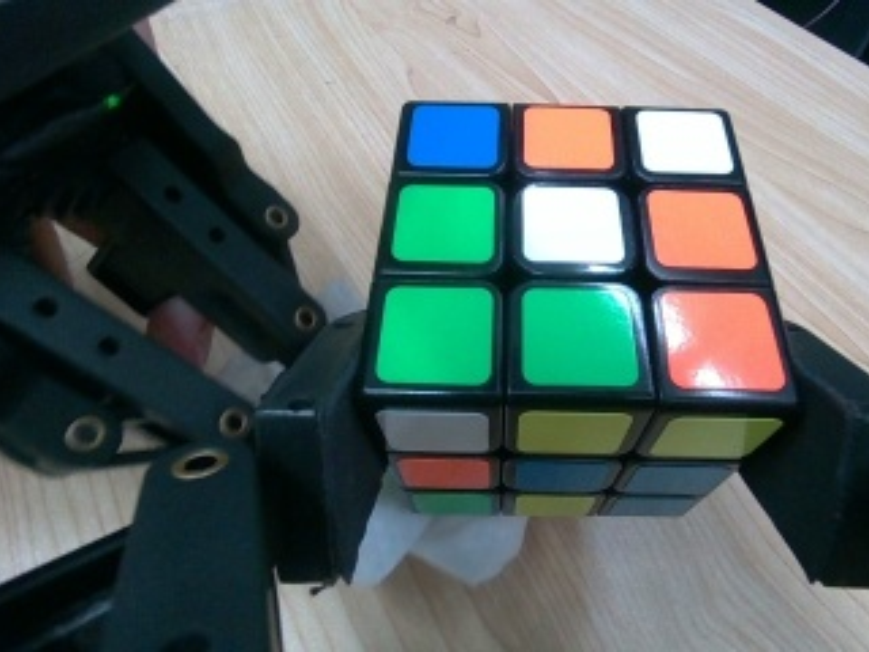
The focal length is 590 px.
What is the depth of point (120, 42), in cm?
10.1
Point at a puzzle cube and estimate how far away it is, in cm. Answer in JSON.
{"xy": [577, 387], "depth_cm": 6.6}
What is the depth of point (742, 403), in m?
0.066
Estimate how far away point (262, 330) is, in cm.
12.2
